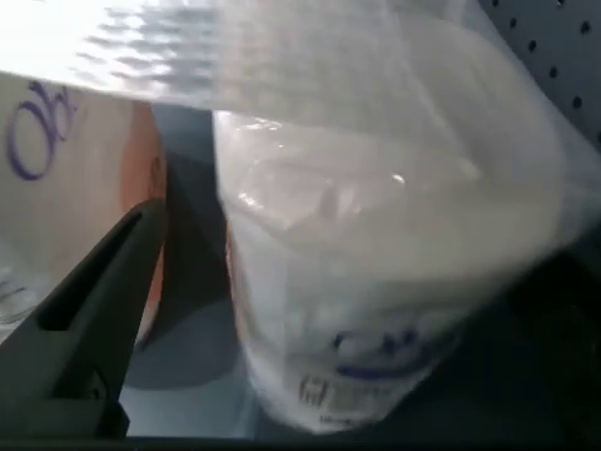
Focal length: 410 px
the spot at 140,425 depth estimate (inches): 7.1
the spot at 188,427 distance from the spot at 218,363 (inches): 1.2
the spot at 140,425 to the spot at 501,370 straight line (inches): 7.0
